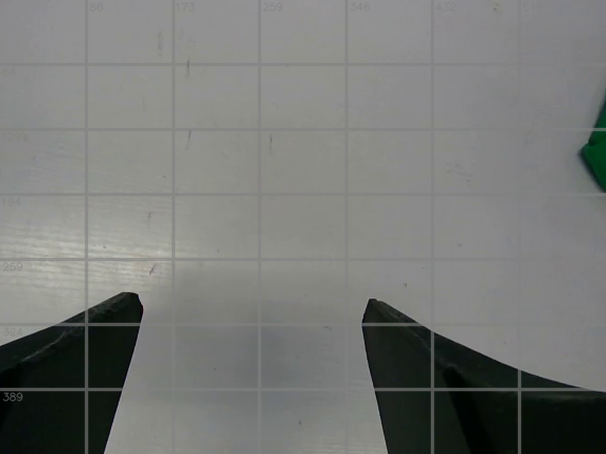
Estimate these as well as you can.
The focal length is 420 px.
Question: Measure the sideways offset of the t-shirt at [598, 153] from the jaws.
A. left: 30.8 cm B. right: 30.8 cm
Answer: B. right: 30.8 cm

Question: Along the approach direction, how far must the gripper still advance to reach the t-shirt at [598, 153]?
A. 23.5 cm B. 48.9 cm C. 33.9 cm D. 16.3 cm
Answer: A. 23.5 cm

